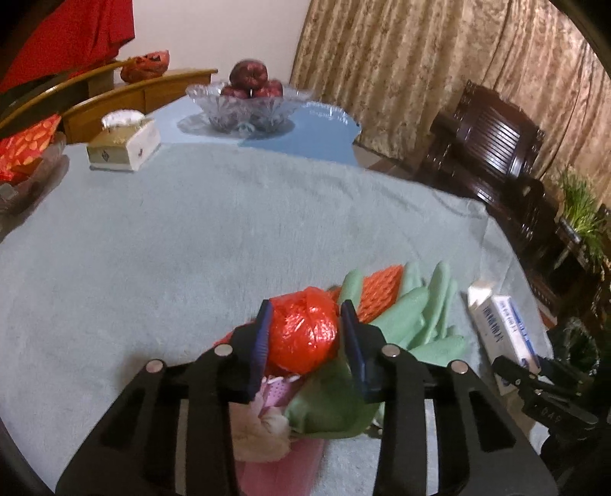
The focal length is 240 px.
[INFO] tissue box in view: yes
[INFO] depth of the pale cloth-covered table at (191, 237): 21cm
[INFO] closest between the point at (259, 137) and the point at (146, 121): the point at (146, 121)
[INFO] direct distance the point at (351, 155)–the point at (131, 302): 44cm
